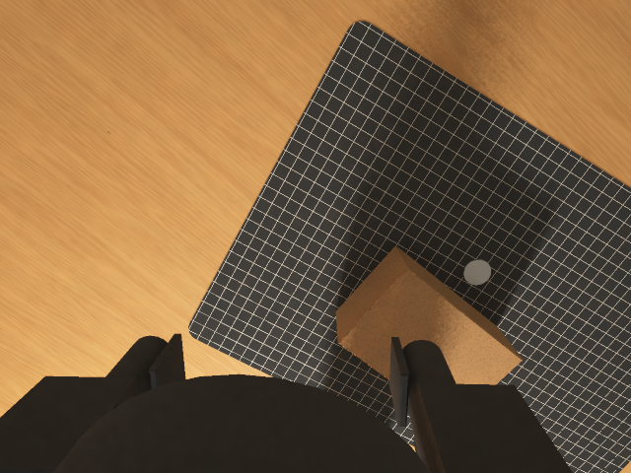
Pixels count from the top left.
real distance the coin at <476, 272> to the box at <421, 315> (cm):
7.0
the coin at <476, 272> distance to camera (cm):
33.4
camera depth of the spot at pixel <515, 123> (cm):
30.4
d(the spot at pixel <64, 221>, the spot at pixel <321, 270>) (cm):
19.6
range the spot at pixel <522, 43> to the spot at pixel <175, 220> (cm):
26.8
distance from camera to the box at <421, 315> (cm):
29.4
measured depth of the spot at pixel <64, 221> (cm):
32.9
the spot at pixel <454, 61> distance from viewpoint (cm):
29.3
